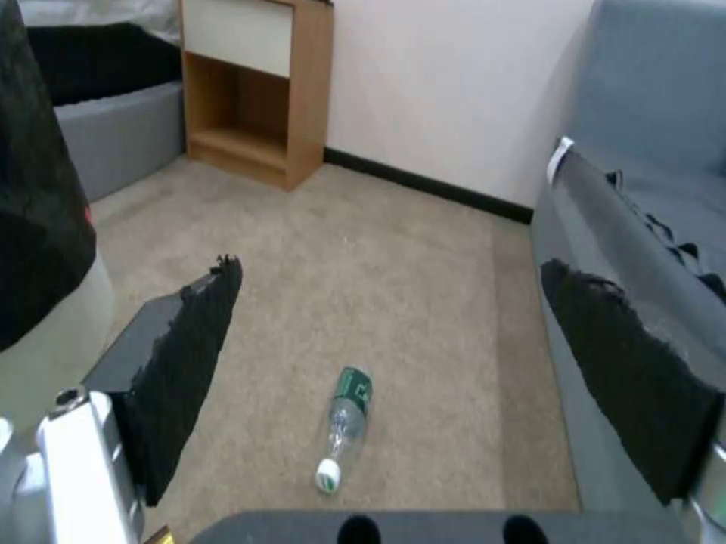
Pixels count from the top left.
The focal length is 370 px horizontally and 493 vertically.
hey which is further back, point column 43, row 248 or point column 527, row 335
Tell me briefly. -> My answer is point column 527, row 335.
Could you estimate how far point column 218, row 231 is from the camera? Tell me briefly. -> 97.6 centimeters, roughly.
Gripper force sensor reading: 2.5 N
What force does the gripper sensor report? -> The gripper force sensor reports 2.5 N.
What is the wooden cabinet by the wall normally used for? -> Storing household items
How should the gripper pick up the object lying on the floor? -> Close the fingers gently around its middle so that the thin plastic isn't crushed.
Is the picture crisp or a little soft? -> The picture is a little soft, with fine details slightly blurred.
